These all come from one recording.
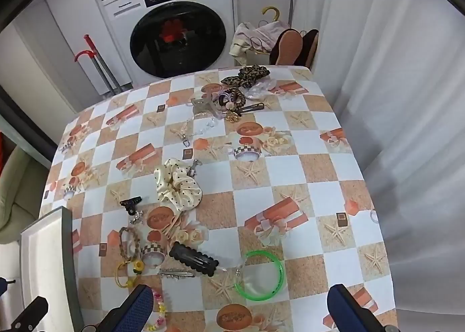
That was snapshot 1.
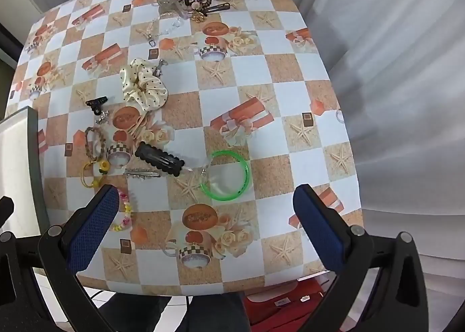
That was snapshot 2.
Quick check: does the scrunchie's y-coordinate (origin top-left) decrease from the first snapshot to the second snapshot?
Yes.
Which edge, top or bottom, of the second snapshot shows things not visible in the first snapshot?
Bottom.
